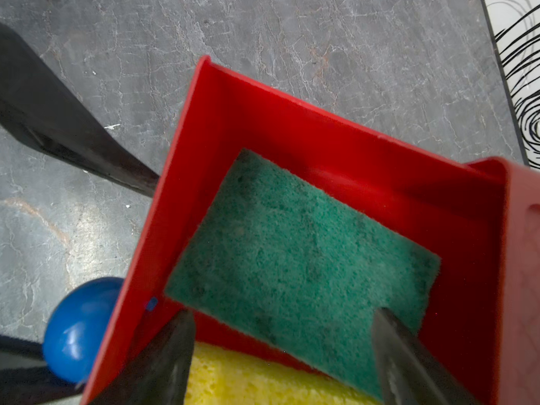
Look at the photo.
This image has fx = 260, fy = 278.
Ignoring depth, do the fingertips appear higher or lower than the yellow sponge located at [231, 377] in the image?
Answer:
higher
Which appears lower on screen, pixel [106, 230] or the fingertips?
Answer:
the fingertips
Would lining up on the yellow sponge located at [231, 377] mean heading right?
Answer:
no
